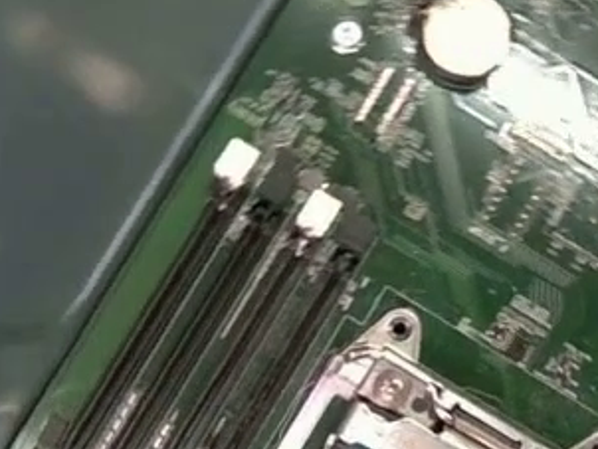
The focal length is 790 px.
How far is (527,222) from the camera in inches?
7.17

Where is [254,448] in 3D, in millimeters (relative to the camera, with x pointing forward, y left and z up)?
(180, 10, -51)

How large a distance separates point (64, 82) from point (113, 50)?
1.3cm

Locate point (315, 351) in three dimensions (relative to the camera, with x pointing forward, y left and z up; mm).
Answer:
(181, -4, -29)

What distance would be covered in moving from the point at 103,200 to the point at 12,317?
0.03 metres

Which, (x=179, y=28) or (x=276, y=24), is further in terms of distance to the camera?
(x=276, y=24)

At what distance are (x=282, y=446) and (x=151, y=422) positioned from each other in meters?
0.03

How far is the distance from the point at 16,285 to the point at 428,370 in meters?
0.09

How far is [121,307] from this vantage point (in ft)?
0.60

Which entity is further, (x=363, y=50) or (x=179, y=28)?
(x=363, y=50)

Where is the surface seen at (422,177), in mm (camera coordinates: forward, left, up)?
(184, -29, 11)

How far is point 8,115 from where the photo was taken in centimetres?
10.7

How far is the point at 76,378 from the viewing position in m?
0.18

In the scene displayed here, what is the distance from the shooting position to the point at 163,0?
13.2cm

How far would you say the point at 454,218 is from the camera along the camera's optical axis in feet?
0.60

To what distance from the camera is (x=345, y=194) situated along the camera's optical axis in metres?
0.18

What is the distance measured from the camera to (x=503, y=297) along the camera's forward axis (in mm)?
181

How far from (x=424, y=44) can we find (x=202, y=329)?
0.273 feet

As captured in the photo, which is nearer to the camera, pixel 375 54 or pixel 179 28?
pixel 179 28

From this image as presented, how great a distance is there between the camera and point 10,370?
6.47 inches

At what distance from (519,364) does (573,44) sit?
7.7 cm
